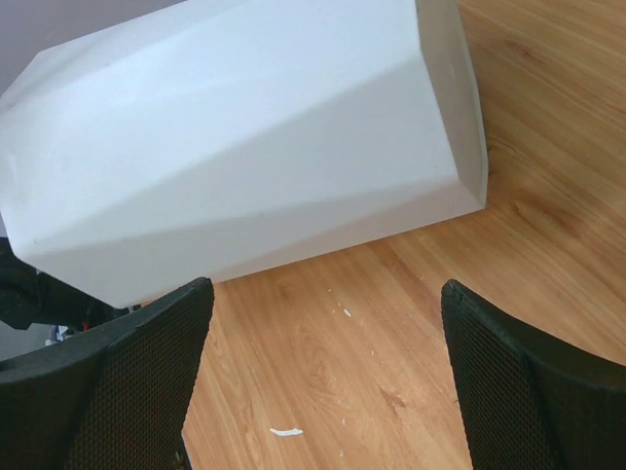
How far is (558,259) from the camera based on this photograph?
0.851 ft

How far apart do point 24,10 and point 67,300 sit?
39.6 centimetres

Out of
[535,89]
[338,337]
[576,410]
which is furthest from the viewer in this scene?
[338,337]

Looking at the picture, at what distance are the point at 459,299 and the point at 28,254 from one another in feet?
0.915

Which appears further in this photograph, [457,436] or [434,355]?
[434,355]

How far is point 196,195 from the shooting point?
23.3cm

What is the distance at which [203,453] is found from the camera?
1.322ft

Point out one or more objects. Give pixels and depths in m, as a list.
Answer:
- container [241,140]: 0.210 m

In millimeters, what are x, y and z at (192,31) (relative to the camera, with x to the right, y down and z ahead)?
(-61, -104, 229)

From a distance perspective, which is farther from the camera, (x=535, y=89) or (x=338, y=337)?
(x=338, y=337)

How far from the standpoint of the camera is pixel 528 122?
294 millimetres

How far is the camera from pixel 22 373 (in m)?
0.072

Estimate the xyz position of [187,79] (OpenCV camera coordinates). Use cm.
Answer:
(-6.2, -7.7, 22.3)

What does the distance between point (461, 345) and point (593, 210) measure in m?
0.189

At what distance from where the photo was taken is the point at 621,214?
0.800 feet

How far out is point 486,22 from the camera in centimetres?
33.6

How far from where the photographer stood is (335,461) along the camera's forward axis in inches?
12.51

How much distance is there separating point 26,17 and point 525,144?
2.189ft
